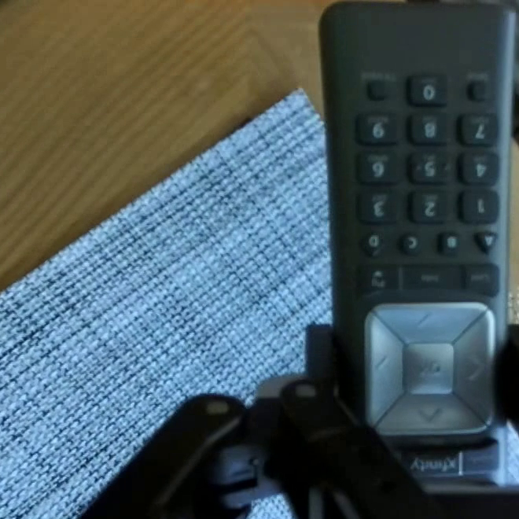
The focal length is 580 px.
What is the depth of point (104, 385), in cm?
20.8
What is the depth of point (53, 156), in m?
0.200
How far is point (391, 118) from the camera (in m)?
0.144
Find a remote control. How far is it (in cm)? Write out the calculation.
Position in the image: (418, 57)
Endpoints: (331, 224), (507, 224)
Span in pixels = 507 − 331 = 176 px
True span ≈ 4.5 cm
Distance from the camera = focal length × true span / span in pixels = 580 × 4.5 / 176 = 14.8 cm
